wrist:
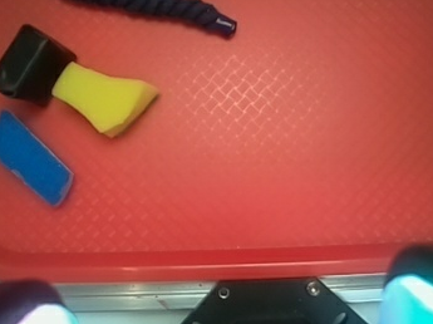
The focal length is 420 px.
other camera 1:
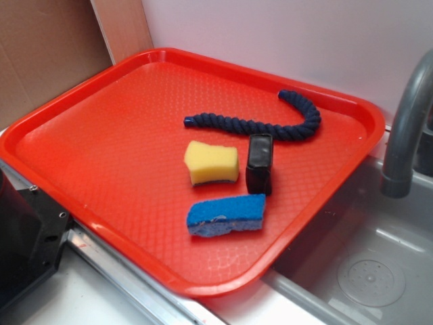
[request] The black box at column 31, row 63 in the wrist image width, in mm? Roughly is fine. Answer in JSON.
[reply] {"estimate_mm": 35}
